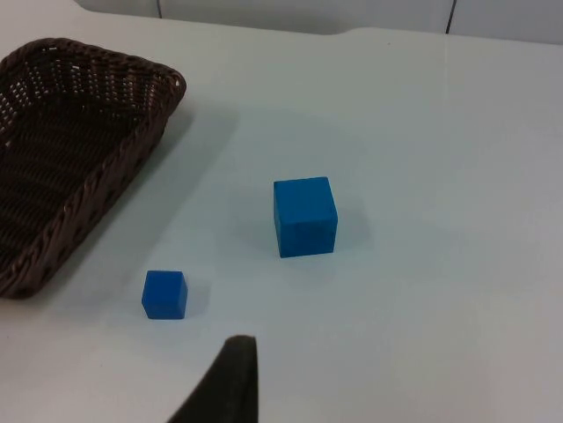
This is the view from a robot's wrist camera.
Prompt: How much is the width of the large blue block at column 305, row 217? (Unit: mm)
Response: approx. 53 mm

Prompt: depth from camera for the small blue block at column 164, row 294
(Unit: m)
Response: approx. 0.424 m

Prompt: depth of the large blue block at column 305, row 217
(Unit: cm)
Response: approx. 44.9 cm

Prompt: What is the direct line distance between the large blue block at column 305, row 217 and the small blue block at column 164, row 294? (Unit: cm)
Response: approx. 13.1 cm

